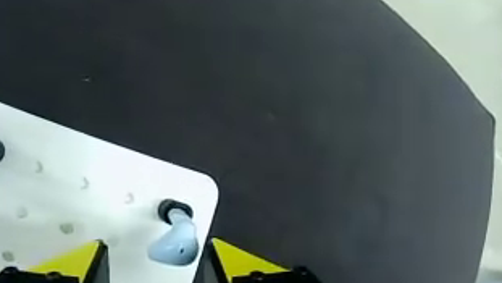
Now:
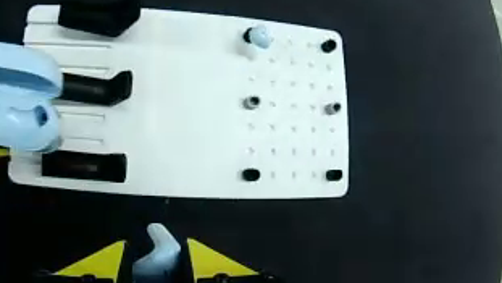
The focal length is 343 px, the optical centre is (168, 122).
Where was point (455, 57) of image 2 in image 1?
[433, 235]
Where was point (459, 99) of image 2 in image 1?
out of view
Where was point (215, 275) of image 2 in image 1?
on the gripper
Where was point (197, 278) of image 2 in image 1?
on the gripper
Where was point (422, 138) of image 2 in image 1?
out of view
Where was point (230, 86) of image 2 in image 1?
out of view
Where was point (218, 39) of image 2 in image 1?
out of view
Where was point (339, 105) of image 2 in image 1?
out of view
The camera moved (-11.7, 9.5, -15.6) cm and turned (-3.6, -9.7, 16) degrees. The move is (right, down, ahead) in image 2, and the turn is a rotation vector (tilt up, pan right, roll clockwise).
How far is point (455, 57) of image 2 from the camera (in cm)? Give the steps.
Match in image 1: (433, 235)
Lens distortion: too large to triangulate
Estimated depth ≈ 31.4 cm
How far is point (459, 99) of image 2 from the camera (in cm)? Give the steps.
Match in image 1: out of view, so can't triangulate
Estimated depth ≈ 30.6 cm
